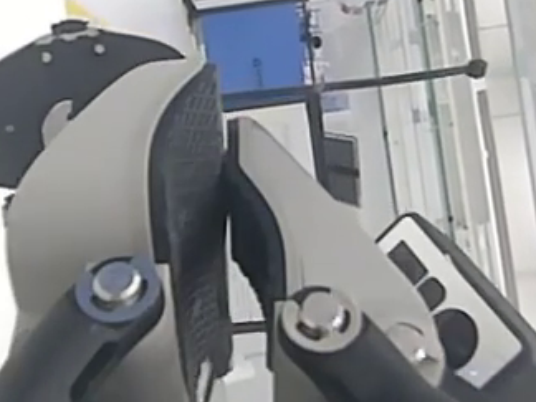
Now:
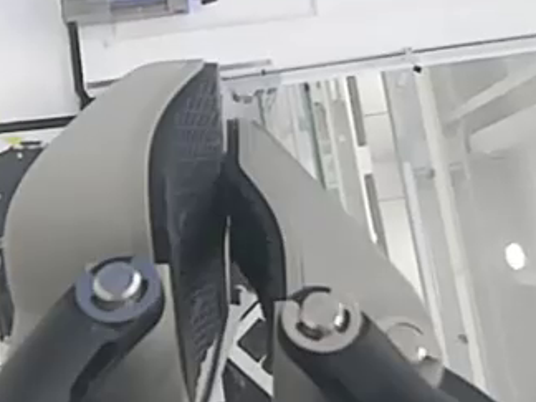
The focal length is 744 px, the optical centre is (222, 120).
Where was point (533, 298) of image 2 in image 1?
out of view
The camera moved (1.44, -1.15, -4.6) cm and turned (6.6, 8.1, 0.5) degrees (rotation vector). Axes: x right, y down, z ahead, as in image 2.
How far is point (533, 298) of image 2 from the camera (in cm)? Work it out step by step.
Match in image 1: out of view, so can't triangulate
Depth ≈ 454.0 cm
